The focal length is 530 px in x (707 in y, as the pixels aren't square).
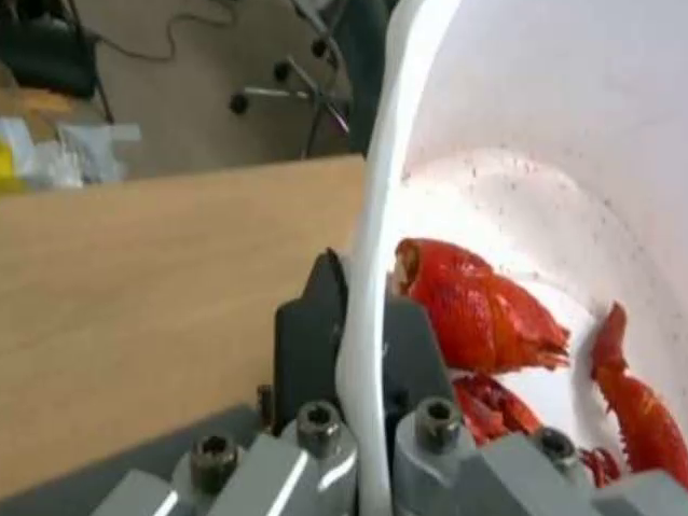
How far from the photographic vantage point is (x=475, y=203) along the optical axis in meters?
0.23

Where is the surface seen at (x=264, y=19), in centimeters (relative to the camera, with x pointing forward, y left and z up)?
(287.5, 43.7, 97.1)

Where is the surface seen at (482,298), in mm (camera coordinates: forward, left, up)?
(201, -51, -12)

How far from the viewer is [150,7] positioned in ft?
8.08

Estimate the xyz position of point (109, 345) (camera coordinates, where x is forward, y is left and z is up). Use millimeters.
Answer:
(493, 230, -64)

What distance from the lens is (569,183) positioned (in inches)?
9.70

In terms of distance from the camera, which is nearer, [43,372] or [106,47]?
[43,372]

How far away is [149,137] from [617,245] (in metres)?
1.97

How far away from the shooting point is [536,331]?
20.9 centimetres

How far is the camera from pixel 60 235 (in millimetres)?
537

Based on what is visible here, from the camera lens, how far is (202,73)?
7.723 ft

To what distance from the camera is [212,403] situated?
1.672 feet

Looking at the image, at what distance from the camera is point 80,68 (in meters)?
1.80

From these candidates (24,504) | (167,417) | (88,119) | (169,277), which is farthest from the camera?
(88,119)

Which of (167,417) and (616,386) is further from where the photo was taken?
(167,417)

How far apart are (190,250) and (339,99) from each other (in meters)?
1.87

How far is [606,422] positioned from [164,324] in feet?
1.41

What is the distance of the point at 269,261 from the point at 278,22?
249.1 centimetres

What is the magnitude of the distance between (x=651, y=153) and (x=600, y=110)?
2.7cm

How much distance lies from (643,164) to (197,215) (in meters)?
0.51

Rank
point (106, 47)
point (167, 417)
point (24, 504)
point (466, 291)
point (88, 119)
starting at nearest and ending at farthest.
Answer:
point (466, 291) < point (24, 504) < point (167, 417) < point (88, 119) < point (106, 47)

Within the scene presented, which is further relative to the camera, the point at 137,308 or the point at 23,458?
the point at 137,308

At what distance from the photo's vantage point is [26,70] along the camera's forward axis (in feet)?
5.54
